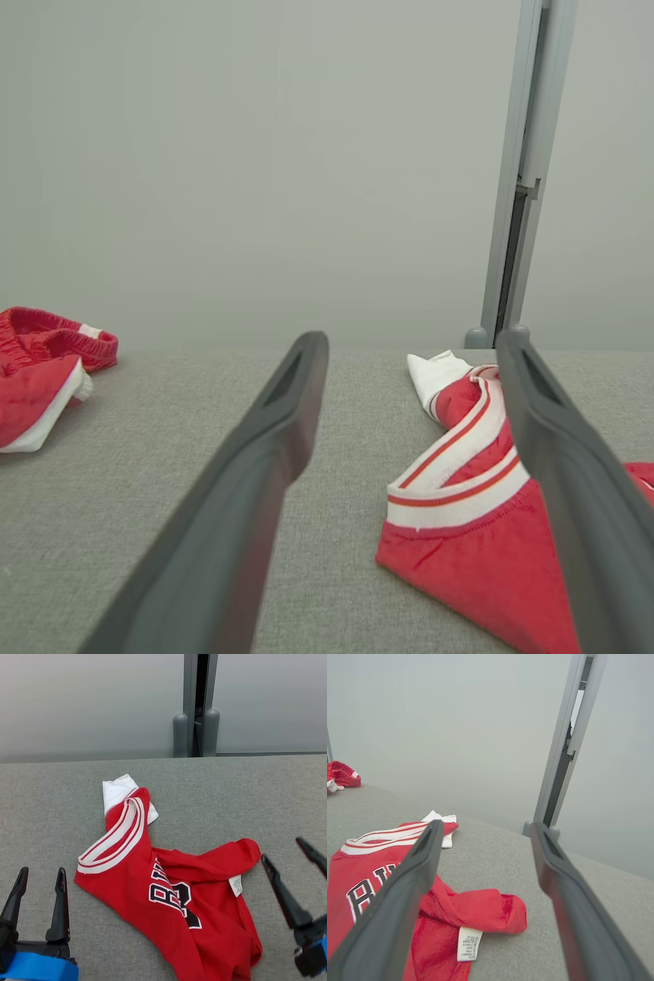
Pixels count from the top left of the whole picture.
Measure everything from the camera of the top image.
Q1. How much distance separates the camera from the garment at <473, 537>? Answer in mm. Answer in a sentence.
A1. In camera coordinates, the garment at <473, 537> has a depth of 211 mm.

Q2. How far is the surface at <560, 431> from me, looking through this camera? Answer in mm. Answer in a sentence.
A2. The distance from the camera to the surface at <560, 431> is 70 mm.

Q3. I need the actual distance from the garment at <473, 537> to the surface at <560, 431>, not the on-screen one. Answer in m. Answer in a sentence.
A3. In the real scene, the garment at <473, 537> and the surface at <560, 431> are separated by 0.167 m, point to point.

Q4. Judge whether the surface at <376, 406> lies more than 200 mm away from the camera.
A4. Yep.

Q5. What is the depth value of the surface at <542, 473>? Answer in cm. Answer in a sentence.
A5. From where the picture was taken, the surface at <542, 473> is about 7.3 cm away.

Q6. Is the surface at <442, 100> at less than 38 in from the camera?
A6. Yep.

